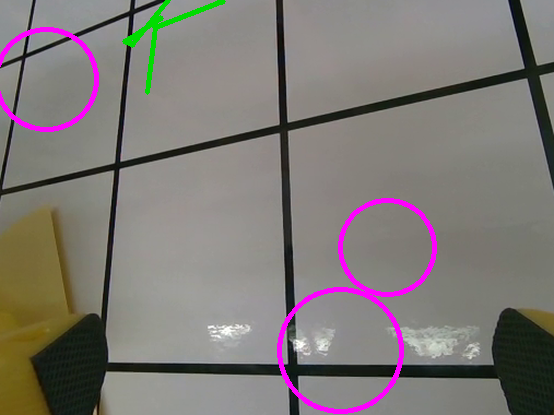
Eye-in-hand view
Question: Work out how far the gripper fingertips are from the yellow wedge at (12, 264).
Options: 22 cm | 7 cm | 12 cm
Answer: 22 cm

